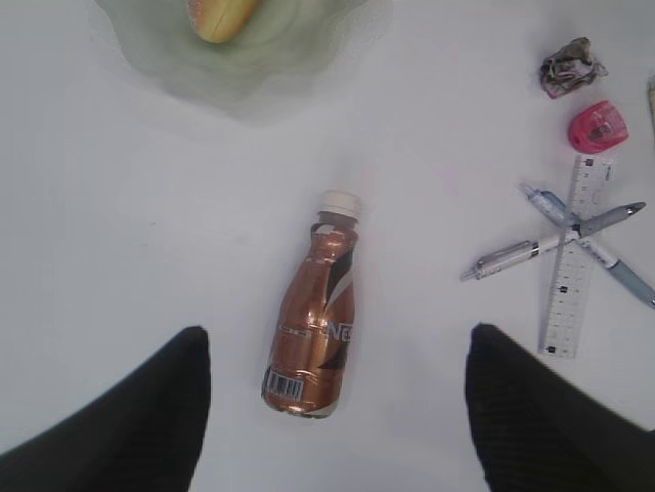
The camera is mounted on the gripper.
How about the coffee bottle, does it exceed 3 cm across?
yes
The coffee bottle — real length?
17 cm
I want to know how far the coffee bottle is from the camera.
36 cm
